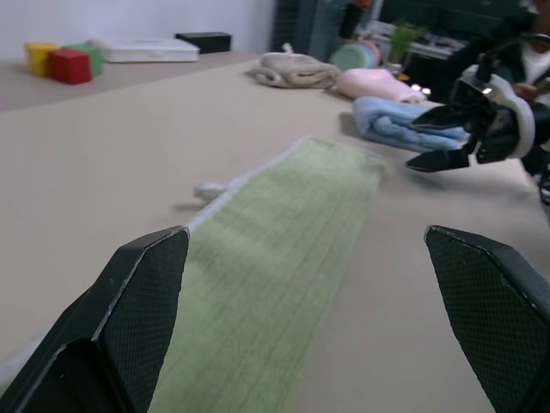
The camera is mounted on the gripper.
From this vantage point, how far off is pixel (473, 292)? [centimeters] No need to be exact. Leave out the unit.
8
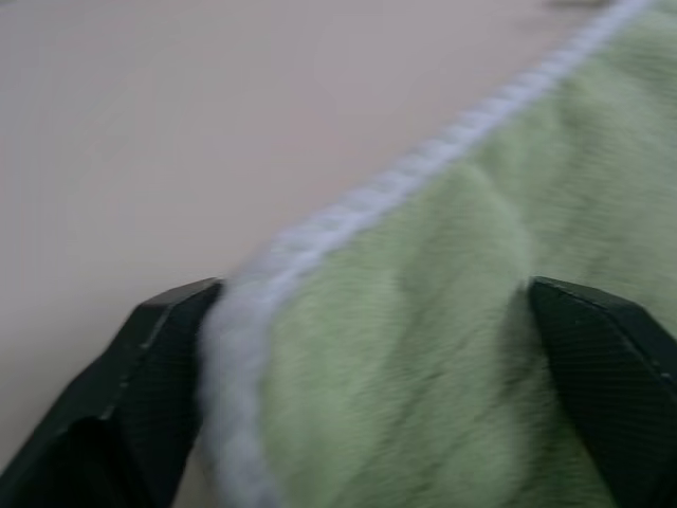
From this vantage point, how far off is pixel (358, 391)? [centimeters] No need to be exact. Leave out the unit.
8
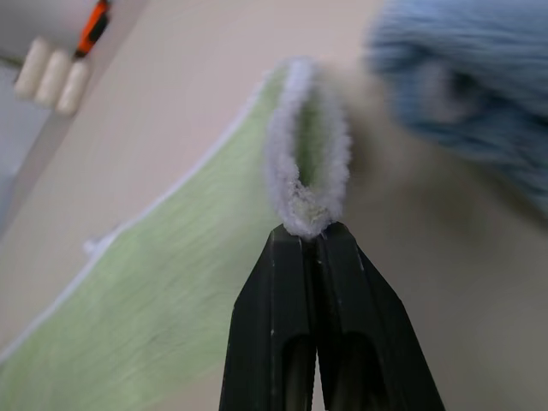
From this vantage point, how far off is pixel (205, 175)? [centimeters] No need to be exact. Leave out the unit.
20
